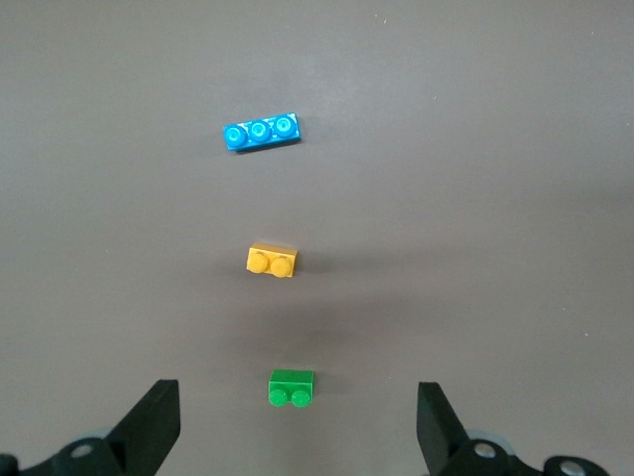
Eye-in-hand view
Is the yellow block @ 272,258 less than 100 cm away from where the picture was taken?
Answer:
Yes
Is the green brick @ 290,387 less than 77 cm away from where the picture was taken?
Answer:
Yes
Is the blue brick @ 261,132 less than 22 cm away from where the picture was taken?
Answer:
No
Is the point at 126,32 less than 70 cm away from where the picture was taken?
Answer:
Yes
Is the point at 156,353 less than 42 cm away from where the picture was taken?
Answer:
No
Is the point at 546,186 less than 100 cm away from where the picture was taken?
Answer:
Yes
